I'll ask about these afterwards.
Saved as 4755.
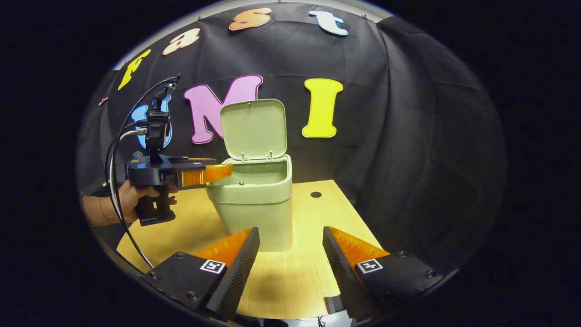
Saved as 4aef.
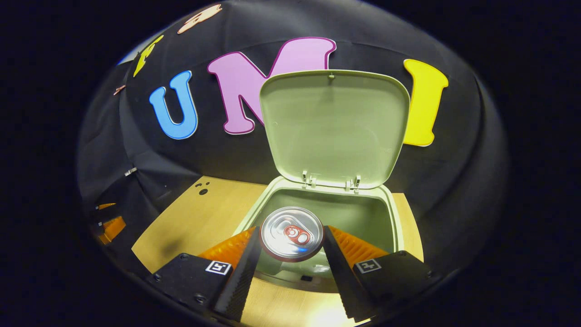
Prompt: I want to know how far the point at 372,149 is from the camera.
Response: Somewhere near 174 mm.

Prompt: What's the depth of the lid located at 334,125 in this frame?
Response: Depth: 172 mm.

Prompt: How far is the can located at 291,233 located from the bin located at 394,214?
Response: approx 141 mm

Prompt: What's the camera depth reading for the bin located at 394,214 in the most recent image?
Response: Somewhere near 149 mm.

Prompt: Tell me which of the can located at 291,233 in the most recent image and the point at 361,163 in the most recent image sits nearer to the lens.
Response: The can located at 291,233 in the most recent image is nearer.

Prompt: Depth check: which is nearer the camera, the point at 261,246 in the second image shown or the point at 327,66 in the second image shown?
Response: Should be the point at 261,246 in the second image shown.

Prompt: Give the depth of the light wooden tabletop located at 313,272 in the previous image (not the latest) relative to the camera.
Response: Roughly 296 mm from the viewpoint.

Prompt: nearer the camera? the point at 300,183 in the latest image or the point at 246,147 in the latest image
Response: I'd say the point at 300,183 in the latest image.

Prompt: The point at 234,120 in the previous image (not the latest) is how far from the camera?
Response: Depth: 380 mm.

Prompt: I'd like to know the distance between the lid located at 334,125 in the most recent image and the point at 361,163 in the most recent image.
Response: It comes to 74 mm.

